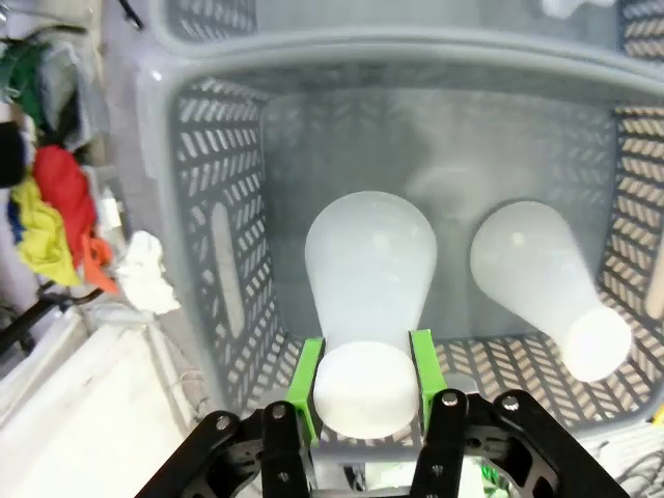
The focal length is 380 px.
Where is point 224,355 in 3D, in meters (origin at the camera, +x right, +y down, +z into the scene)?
(-0.063, 0.058, 0.205)

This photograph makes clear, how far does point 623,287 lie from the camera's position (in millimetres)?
242

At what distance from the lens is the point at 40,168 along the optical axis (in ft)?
3.28

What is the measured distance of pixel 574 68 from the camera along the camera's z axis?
0.398 feet

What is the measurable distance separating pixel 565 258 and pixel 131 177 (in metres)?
1.35

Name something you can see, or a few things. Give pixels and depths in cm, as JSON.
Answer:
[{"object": "whitish conical flask", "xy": [369, 258], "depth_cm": 17.7}]

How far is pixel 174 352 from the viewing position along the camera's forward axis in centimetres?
145.9

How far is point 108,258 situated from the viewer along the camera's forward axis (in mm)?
1119

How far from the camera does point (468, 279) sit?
0.943ft

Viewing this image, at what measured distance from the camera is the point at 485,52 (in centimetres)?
12.1

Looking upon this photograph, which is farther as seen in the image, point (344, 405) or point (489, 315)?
point (489, 315)

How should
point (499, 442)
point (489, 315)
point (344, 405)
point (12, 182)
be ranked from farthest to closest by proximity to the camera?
point (12, 182), point (489, 315), point (344, 405), point (499, 442)

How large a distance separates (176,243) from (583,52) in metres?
0.20

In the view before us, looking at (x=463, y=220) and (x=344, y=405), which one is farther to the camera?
(x=463, y=220)

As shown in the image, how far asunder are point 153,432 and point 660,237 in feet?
5.56

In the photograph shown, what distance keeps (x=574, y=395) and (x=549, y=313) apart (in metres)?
0.10

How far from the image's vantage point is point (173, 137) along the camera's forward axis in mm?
150

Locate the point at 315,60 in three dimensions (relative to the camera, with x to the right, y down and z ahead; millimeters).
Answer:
(-7, -75, 132)
